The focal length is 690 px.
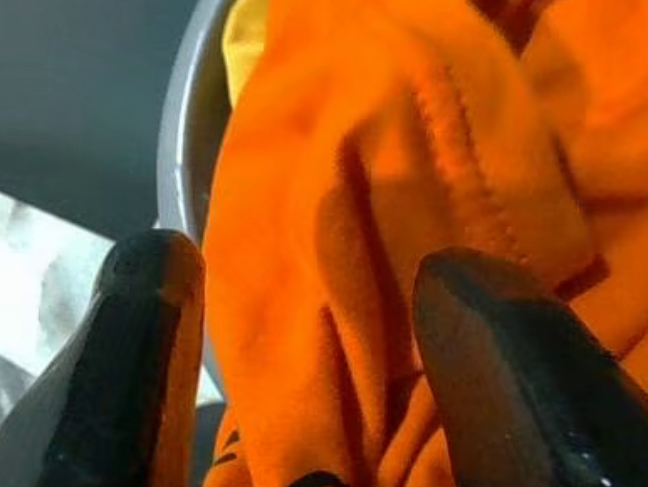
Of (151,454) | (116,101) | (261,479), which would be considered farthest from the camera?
(116,101)

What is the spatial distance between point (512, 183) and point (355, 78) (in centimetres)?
4.9

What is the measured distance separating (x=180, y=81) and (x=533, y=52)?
16.3cm

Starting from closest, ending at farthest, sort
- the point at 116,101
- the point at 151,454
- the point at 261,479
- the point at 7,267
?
the point at 151,454
the point at 261,479
the point at 116,101
the point at 7,267

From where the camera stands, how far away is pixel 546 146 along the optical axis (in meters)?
0.14

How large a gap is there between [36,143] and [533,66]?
24.6 centimetres

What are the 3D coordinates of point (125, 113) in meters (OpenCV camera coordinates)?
(-0.101, -0.066, 0.334)

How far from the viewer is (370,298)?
0.14 metres

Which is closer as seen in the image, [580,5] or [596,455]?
[596,455]

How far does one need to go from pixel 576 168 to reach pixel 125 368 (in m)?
0.10

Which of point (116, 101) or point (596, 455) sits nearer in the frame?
point (596, 455)

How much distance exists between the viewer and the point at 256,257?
156 millimetres

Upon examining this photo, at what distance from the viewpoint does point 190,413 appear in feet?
0.26

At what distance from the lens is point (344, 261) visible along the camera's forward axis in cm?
14.2

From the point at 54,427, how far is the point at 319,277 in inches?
3.43

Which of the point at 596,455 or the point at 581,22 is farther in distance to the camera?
the point at 581,22

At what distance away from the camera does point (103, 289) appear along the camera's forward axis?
79 mm

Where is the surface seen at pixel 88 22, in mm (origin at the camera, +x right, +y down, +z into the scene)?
(-107, -101, 298)

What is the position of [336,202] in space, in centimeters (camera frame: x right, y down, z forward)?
(0.3, -0.9, 14.7)

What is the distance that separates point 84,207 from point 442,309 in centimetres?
29.8

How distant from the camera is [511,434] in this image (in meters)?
0.07

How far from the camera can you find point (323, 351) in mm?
137

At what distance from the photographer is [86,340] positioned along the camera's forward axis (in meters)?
0.07
